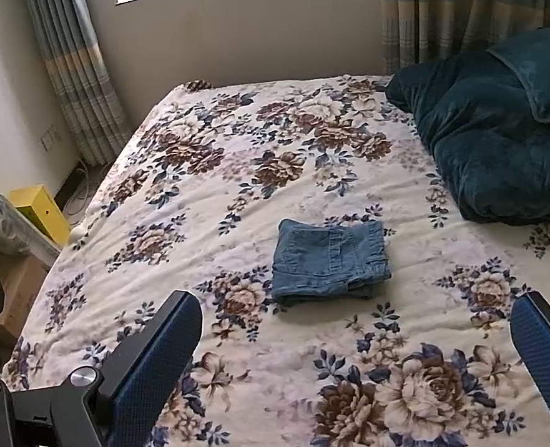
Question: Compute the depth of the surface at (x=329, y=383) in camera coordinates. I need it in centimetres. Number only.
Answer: 74

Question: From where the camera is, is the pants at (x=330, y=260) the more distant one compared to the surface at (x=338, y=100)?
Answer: Nope.

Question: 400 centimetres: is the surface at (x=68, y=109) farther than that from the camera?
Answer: Nope.

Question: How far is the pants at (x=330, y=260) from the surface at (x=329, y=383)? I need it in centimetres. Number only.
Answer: 29

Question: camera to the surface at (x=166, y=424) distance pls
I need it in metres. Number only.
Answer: 0.71

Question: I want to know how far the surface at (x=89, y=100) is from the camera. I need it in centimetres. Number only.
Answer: 198

